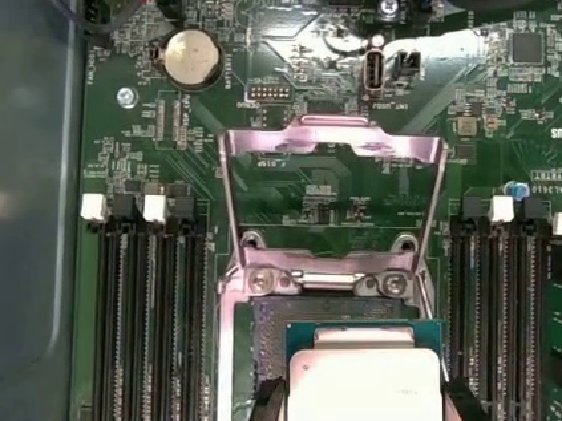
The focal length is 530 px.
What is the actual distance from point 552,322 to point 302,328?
0.286ft

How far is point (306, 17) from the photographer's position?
0.190 meters

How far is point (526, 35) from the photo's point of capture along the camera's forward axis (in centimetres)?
18.3

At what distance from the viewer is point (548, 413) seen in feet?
0.576

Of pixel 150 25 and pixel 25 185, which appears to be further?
pixel 150 25

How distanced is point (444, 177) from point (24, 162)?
5.44 inches

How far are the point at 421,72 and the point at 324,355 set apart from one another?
10.6 centimetres

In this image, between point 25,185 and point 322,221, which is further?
point 322,221

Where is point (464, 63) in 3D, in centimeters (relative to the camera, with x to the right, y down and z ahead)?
(6.7, -5.4, 18.5)

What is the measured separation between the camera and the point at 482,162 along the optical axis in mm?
185

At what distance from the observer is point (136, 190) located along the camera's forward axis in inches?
7.71

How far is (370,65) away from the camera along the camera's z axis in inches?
7.06

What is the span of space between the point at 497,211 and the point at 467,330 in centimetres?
4.5

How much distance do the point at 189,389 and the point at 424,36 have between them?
153mm

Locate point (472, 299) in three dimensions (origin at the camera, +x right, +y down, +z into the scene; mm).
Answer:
(68, 31, 182)

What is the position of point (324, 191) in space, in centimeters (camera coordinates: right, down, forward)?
(1.6, -0.7, 19.0)

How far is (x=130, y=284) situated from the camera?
193 mm

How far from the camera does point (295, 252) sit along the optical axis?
0.189 m

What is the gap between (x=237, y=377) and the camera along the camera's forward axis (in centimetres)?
19.1
